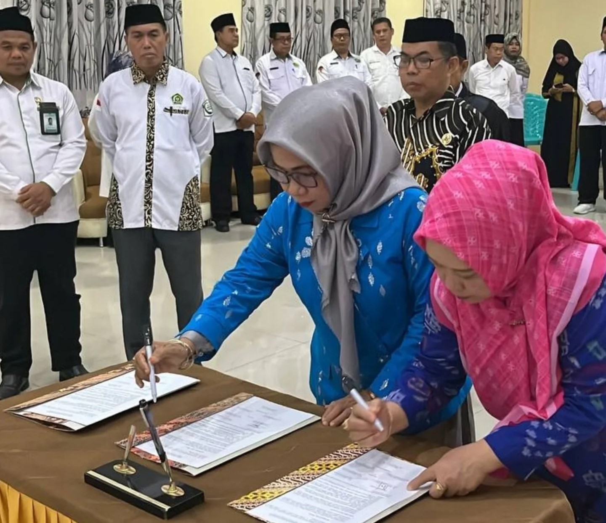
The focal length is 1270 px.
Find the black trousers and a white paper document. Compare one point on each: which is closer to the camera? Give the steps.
Black trousers: at (143, 276), depth ≈ 397.8 cm
White paper document: at (229, 433), depth ≈ 212.3 cm
Comparison: 212.3 < 397.8
Closer to the camera: white paper document
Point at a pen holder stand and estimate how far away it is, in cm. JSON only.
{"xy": [144, 489], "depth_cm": 192.7}
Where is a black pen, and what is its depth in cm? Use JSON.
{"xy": [154, 436], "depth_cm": 194.8}
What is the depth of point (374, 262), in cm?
226.0
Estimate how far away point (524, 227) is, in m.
1.85
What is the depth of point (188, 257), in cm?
402.1
